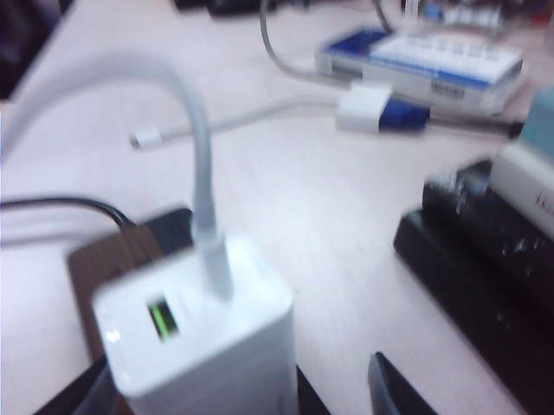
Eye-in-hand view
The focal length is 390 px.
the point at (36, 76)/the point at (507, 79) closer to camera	point at (507, 79)
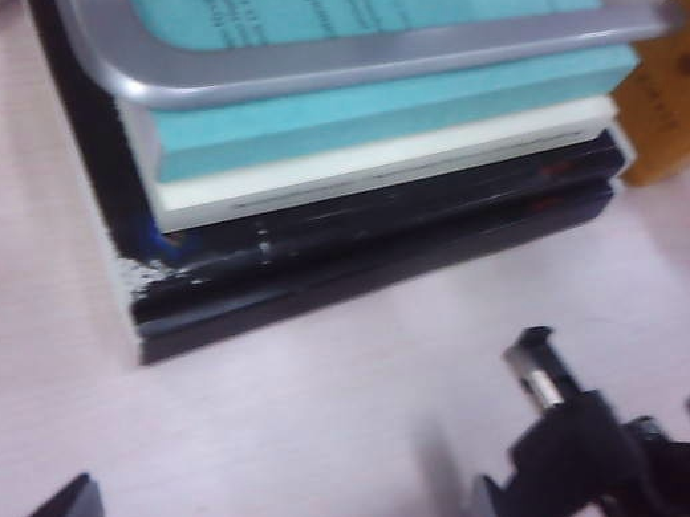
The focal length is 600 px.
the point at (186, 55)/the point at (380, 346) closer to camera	point at (186, 55)
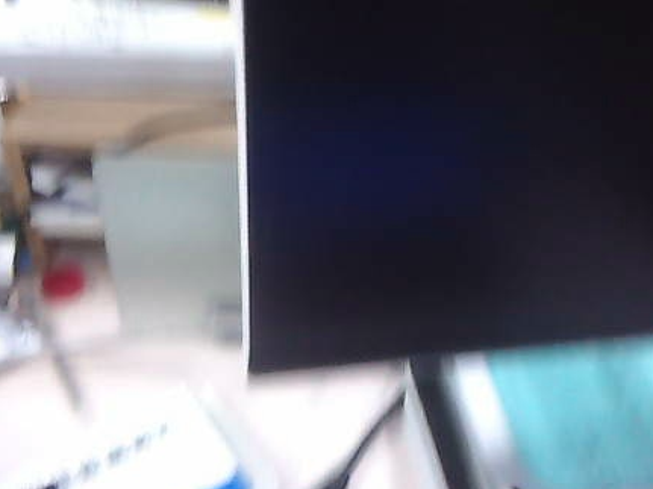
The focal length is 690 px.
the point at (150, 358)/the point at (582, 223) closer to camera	point at (582, 223)
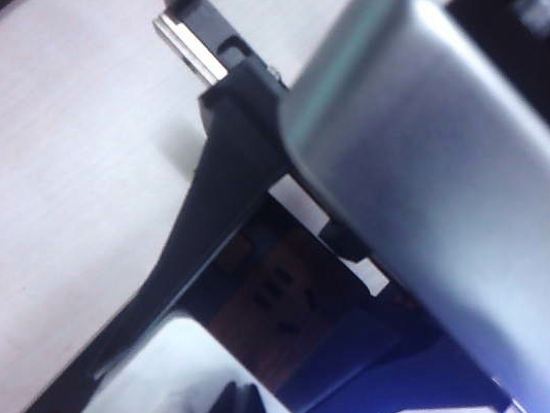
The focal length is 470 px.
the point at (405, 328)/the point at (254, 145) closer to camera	point at (254, 145)
